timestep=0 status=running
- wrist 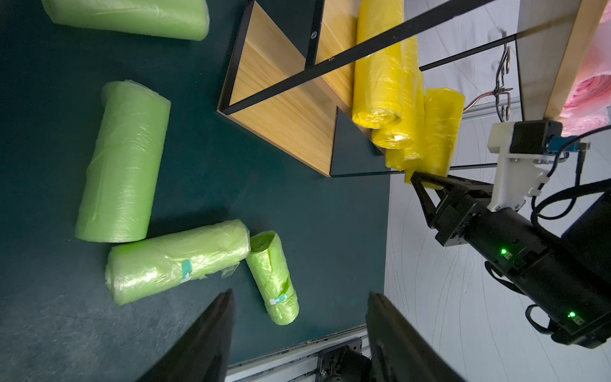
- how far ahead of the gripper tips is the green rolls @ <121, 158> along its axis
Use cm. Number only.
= 12.1
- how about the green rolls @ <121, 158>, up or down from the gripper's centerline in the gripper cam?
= up
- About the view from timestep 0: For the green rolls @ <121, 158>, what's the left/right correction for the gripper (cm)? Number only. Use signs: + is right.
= -16.3
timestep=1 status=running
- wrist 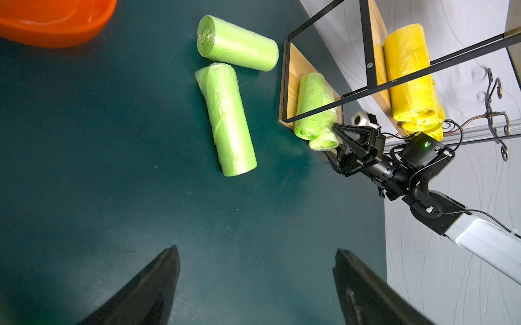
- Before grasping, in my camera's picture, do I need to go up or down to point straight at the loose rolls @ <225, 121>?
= up
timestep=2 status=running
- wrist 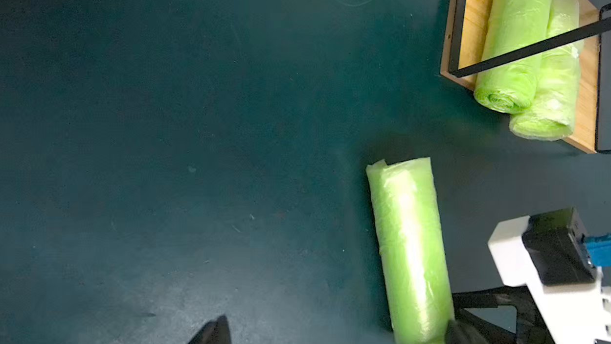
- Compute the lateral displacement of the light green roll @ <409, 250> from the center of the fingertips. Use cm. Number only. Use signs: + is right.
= 5.0
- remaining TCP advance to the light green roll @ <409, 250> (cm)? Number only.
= 11.9
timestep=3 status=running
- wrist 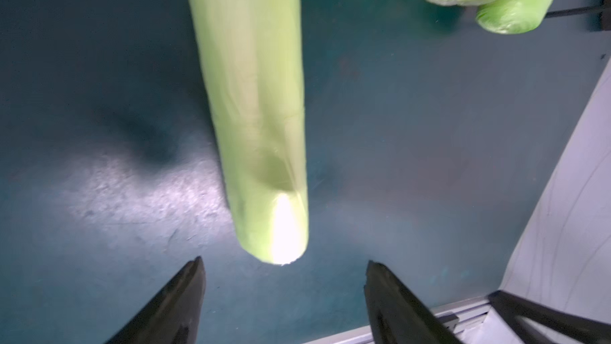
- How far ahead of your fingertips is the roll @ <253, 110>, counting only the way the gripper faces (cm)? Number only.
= 4.0
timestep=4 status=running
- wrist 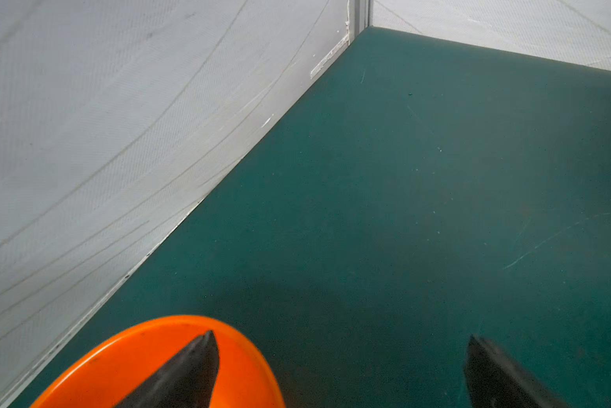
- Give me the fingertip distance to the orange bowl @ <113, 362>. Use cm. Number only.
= 10.9
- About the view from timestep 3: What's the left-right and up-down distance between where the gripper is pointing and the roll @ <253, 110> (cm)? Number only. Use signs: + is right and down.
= -1.6, -5.5
